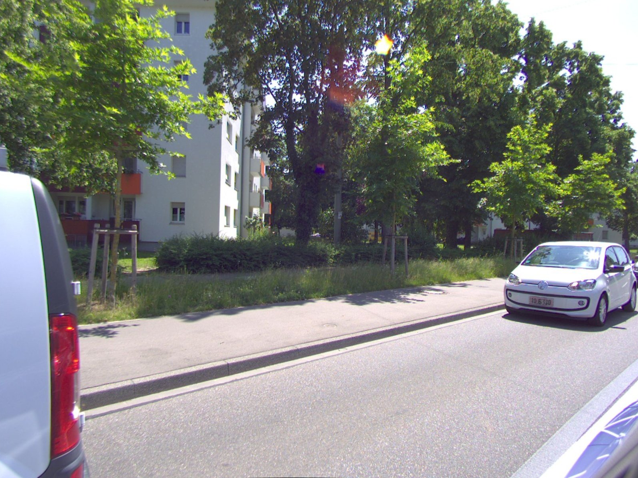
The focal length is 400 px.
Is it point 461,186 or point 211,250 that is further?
point 461,186

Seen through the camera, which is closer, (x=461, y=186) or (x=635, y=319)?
(x=635, y=319)

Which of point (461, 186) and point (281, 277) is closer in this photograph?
point (281, 277)

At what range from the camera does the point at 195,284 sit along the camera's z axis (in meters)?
7.64

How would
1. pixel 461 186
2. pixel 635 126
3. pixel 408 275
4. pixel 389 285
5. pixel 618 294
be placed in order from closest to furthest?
1. pixel 618 294
2. pixel 389 285
3. pixel 408 275
4. pixel 461 186
5. pixel 635 126

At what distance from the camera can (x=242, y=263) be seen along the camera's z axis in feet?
41.0

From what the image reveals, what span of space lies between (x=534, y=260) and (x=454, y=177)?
63.1 feet

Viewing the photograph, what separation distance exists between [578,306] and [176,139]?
7413 mm

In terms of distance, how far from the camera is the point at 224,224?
953 inches

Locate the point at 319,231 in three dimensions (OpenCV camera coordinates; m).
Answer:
(0.00, -0.37, 19.04)

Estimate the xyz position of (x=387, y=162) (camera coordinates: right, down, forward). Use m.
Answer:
(2.00, -2.18, 11.80)

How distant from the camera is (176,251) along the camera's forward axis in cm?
1211

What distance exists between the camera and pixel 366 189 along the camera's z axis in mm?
10574

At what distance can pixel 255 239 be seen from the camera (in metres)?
14.5

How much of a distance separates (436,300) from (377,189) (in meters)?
3.37

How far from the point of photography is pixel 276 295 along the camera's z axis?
803 cm

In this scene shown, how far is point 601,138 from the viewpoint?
3211 cm

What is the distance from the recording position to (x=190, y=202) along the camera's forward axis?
22459mm

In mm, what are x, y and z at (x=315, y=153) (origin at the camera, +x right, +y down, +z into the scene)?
(-151, -2861, 13731)

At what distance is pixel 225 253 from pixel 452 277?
707 cm

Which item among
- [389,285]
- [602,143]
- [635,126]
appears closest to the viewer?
[389,285]

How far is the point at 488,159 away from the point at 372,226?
32.4ft

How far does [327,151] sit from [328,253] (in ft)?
12.0
